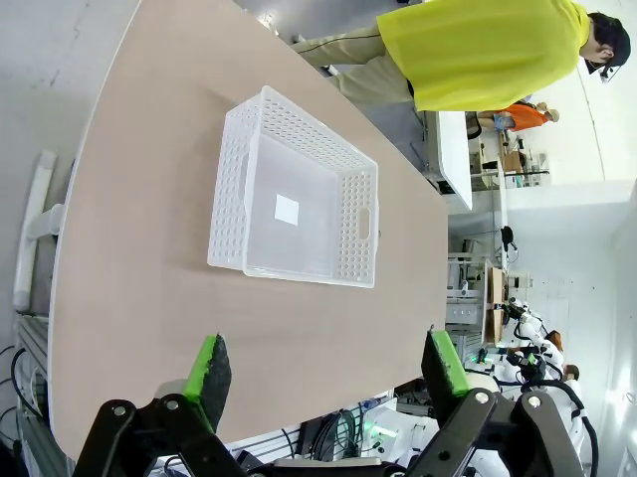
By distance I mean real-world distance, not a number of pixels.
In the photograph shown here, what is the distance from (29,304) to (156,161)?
30.98 inches

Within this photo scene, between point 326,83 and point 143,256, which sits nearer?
point 143,256

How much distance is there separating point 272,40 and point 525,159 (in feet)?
12.159

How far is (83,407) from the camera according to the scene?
0.264 metres

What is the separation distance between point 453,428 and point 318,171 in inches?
21.12

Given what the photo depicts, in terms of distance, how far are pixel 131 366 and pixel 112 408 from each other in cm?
27.2

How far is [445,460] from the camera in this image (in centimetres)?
6.9

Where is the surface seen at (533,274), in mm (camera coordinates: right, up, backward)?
(2358, -340, -3451)

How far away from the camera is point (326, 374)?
23.07 inches

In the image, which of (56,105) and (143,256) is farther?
(56,105)

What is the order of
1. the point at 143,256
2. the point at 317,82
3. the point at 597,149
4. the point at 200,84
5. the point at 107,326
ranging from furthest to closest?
1. the point at 597,149
2. the point at 317,82
3. the point at 200,84
4. the point at 143,256
5. the point at 107,326

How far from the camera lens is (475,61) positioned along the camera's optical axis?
3.018 feet

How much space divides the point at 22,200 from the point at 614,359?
4.586 m

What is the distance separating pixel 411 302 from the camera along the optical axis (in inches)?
35.60

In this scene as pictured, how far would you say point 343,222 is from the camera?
622mm

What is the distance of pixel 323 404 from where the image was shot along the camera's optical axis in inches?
22.67

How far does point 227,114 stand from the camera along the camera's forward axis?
426 millimetres

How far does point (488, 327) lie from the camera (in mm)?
2276

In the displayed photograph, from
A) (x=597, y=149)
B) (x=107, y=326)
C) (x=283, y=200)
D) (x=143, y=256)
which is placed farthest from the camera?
(x=597, y=149)

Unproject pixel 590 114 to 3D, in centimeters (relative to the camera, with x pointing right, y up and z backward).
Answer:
(296.8, 140.7, -294.3)

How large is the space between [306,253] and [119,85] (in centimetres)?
35.8

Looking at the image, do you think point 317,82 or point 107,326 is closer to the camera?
point 107,326

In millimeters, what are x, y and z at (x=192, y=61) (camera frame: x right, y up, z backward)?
(-152, 222, -381)
